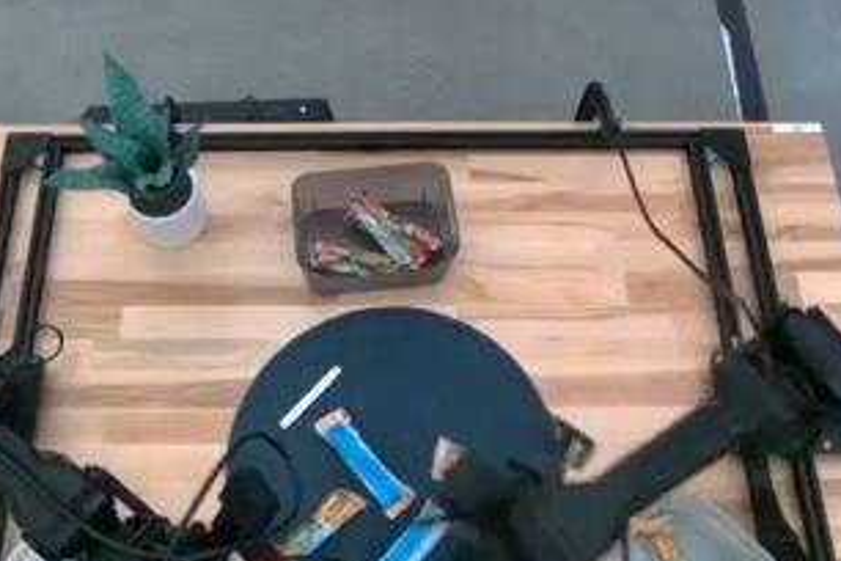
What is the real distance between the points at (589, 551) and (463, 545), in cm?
20.7
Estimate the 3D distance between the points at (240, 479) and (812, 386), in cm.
49.1
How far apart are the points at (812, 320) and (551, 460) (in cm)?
26.4
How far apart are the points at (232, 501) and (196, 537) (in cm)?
4.4
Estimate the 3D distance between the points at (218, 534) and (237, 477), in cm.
5.7
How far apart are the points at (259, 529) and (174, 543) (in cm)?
7.7
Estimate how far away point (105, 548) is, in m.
0.705
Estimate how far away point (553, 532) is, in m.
0.641
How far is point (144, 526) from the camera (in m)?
0.715
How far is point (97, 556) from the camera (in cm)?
70.2
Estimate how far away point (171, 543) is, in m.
0.770
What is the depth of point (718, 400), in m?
0.633
